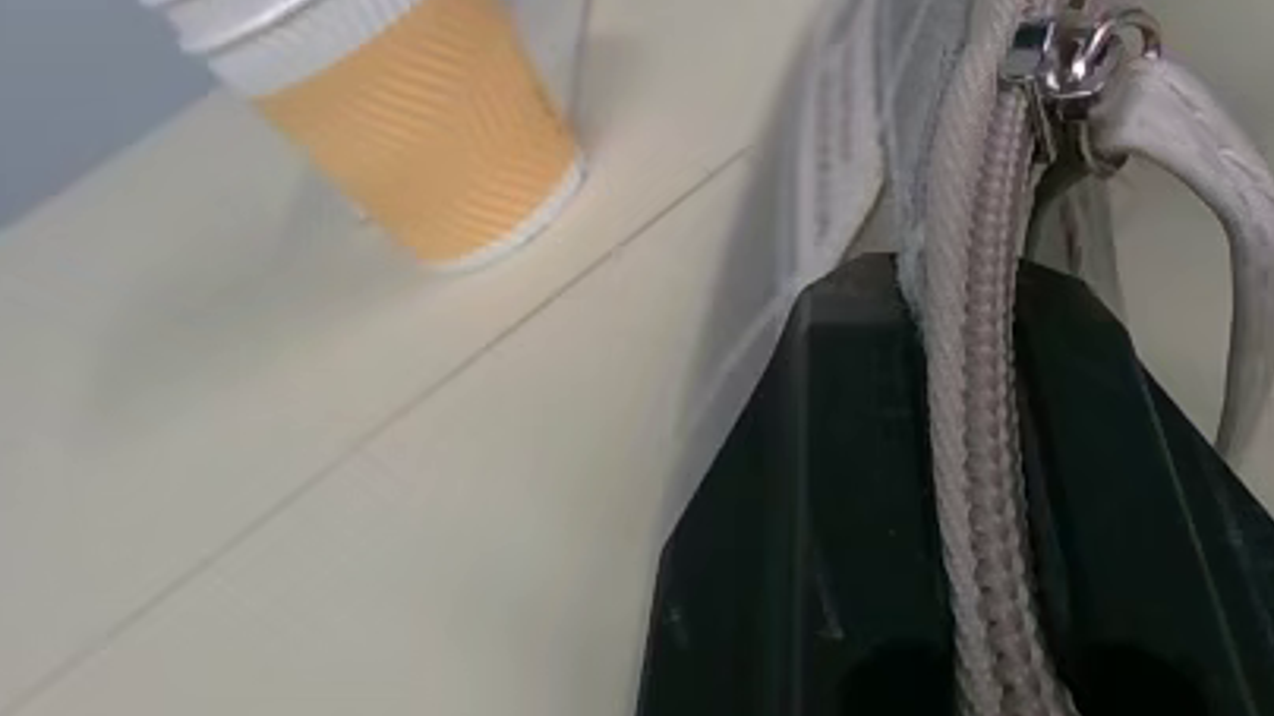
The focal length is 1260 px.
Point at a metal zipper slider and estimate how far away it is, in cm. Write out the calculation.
Position in the image: (1061, 61)
Edge pixels: (1044, 162), (1095, 16)
Size in pixels = sqrt((1095 - 1044)^2 + (162 - 16)^2) = 155 px
True size ≈ 1.0 cm
Distance from the camera = focal length * true size / size in pixels = 1260 * 1.0 / 155 = 8.1 cm
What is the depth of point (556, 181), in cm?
33.4
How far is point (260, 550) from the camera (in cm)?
26.8
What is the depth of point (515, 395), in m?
0.271
